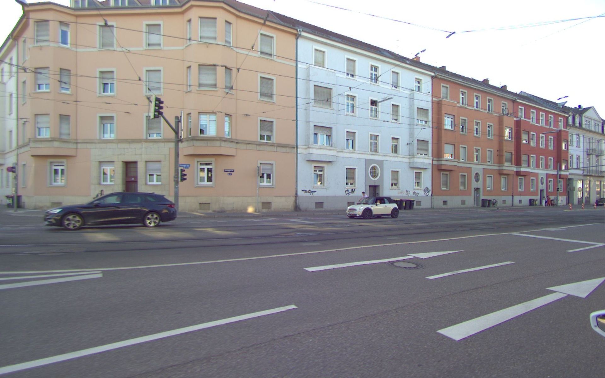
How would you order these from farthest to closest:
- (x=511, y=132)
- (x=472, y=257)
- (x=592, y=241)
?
1. (x=511, y=132)
2. (x=592, y=241)
3. (x=472, y=257)

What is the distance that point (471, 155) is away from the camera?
40.2m

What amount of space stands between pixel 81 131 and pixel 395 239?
83.4ft

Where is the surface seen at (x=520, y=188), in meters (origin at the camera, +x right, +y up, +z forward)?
(32.60, 0.43, 46.87)

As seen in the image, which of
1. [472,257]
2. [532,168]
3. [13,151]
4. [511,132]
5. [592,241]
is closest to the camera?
[472,257]

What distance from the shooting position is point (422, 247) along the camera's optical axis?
8259 millimetres

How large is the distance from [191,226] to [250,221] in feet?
11.0

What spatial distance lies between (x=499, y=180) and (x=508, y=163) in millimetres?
2629

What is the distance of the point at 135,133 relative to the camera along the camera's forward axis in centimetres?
2372

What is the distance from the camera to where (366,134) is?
101ft

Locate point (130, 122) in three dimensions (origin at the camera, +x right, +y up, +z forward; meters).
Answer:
(-13.34, 5.10, 23.76)

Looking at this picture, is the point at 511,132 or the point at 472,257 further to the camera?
the point at 511,132

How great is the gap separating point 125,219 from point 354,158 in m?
21.7

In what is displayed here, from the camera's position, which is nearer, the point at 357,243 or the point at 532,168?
the point at 357,243

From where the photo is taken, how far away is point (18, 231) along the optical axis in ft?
32.6

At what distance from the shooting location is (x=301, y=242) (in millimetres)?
8564

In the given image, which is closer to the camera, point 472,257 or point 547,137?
point 472,257

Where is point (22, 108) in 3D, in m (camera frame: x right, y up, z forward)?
(-23.77, 6.74, 26.12)

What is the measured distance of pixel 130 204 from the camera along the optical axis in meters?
12.6

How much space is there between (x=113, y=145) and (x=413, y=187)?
28951 mm

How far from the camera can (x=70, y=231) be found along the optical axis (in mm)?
10168

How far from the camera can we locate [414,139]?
33.7m

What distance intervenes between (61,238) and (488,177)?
153 feet
